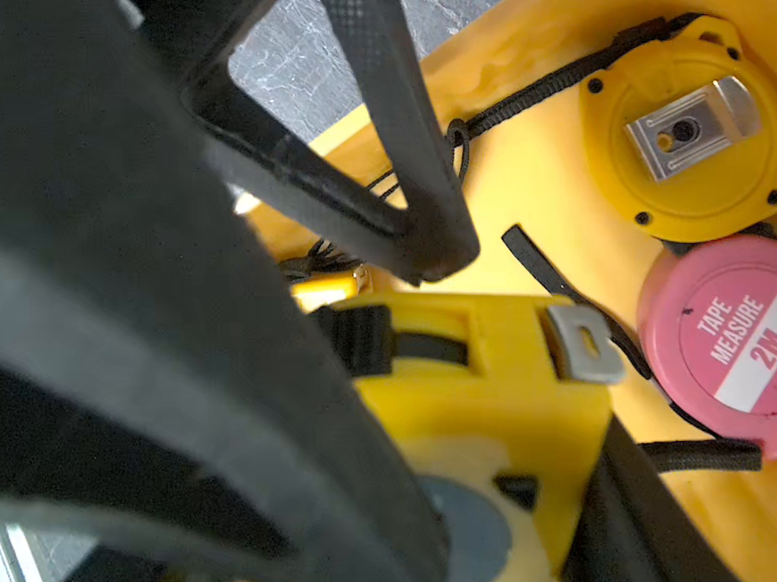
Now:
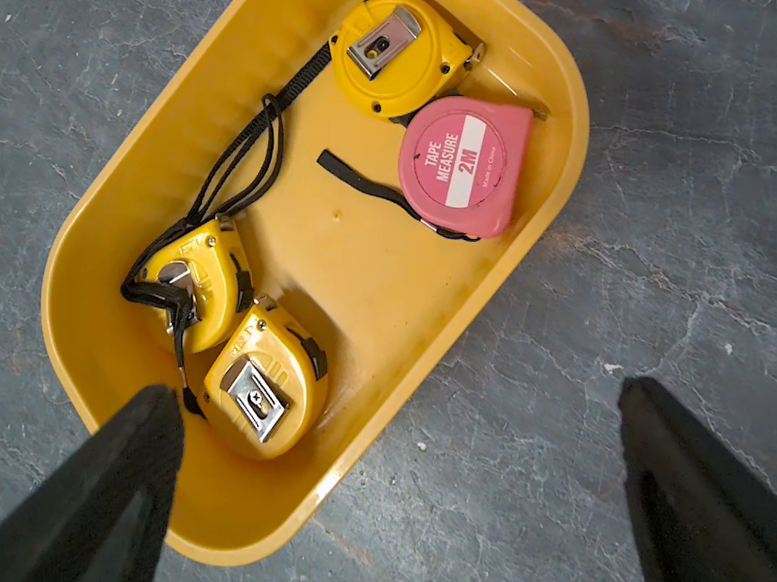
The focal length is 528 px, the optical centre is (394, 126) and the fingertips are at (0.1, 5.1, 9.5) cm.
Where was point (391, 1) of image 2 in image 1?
[710, 59]
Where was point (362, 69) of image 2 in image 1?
[642, 160]
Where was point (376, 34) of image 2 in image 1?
[681, 112]
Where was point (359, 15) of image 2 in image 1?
[654, 65]
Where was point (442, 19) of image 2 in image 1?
out of view
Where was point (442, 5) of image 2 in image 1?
out of view
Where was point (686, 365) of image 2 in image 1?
out of view
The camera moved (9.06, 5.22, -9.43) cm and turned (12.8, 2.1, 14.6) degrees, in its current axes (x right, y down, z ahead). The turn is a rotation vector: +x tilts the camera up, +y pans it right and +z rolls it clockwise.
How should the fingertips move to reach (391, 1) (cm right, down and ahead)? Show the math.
In image 1: (710, 59)
Lens distortion: small
Without the rotation = (710, 59) rotated by (-12.8, -2.1, -14.6) degrees = (668, 104)
Shift in x = 668 - 391 = 277 px
Pixels from centre = 668 - 394 = 274 px
Depth = (focal length * move right - pixels from centre * move ahead) / shift = (528 * 9.06 - 274 * (-9.43)) / 277 = (4783.68 - (-2583.82)) / 277 = 7367.5 / 277 = 26.6 cm
Right of the camera: about -0.2 cm
Down from the camera: about -5.8 cm
From the fingertips = (right, down, depth) - fingertips = (-0.2, -5.8, 26.6) - (0.1, 5.1, 9.5) = (-0.3, -10.9, 17.1) cm
Between the fingers? no
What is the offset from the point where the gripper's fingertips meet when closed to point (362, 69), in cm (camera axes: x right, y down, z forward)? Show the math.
In image 1: (642, 160)
Lens distortion: small
Without the rotation = (642, 160) rotated by (-12.8, -2.1, -14.6) degrees = (641, 216)
Shift in x = 641 - 362 = 279 px
Pixels from centre = 641 - 394 = 247 px
Depth = (focal length * move right - pixels from centre * move ahead) / shift = (528 * 9.06 - 247 * (-9.43)) / 279 = (4783.68 - (-2329.21)) / 279 = 7112.89 / 279 = 25.5 cm
Right of the camera: about -1.6 cm
Down from the camera: about -2.6 cm
From the fingertips = (right, down, depth) - fingertips = (-1.6, -2.6, 25.5) - (0.1, 5.1, 9.5) = (-1.7, -7.7, 16.0) cm
Between the fingers? no
